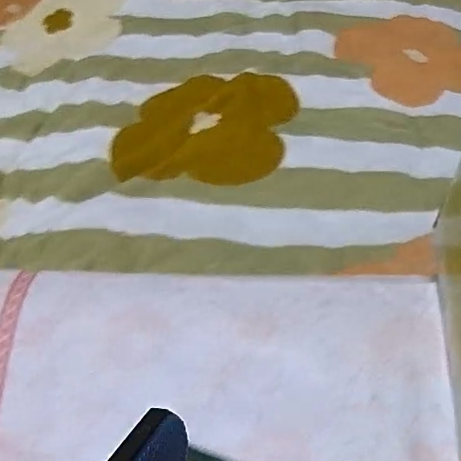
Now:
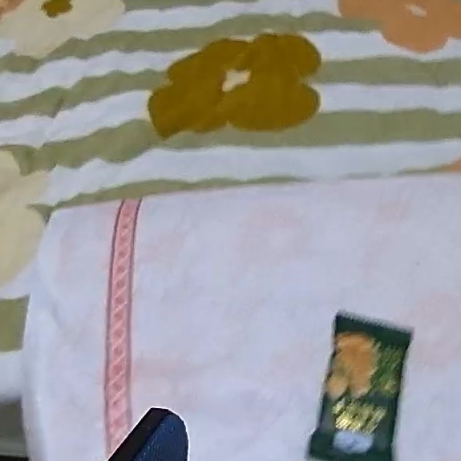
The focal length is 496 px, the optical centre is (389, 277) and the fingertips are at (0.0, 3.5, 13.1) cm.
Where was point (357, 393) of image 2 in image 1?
out of view
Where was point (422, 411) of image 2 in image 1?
out of view
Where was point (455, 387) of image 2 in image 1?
out of view
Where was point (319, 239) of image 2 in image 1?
[179, 347]
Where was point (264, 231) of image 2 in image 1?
[130, 330]
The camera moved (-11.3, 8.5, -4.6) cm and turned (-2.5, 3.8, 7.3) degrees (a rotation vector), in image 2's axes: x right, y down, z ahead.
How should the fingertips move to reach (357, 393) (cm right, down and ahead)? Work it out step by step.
In image 1: out of view, so can't triangulate
Depth: about 30.7 cm
Right of the camera = (x - centre x) * depth / focal length = (357 - 389) * 30.7 / 496 = -2.0 cm
Down from the camera = (y - centre y) * depth / focal length = (393 - 277) * 30.7 / 496 = 7.2 cm
Offset = (right, down, depth) - fingertips = (-2.0, 7.2, 30.7) - (0.0, 3.5, 13.1) = (-2.0, 3.7, 17.6) cm
Is that point where the fingertips would close? no
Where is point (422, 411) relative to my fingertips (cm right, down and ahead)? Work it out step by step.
In image 1: out of view, so can't triangulate
Depth: about 31.3 cm
Right of the camera: about 2.1 cm
Down from the camera: about 8.7 cm
Offset = (right, down, depth) - fingertips = (2.1, 8.7, 31.3) - (0.0, 3.5, 13.1) = (2.1, 5.2, 18.2) cm
Is that point where the fingertips would close? no
